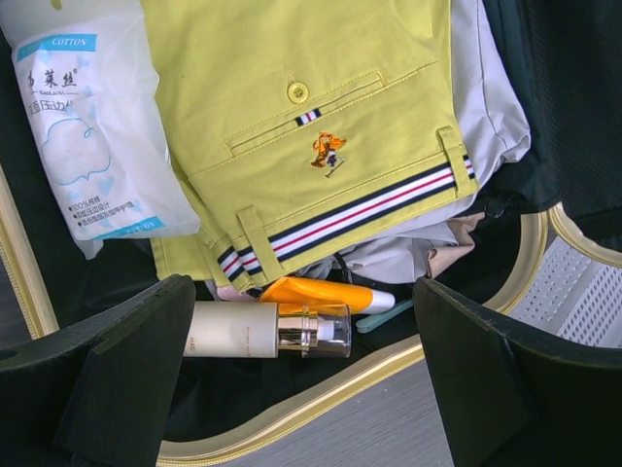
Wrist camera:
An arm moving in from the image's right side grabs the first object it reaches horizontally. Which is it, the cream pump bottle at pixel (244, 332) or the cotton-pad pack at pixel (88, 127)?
the cream pump bottle
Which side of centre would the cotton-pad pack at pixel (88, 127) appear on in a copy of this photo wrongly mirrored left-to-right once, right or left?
right
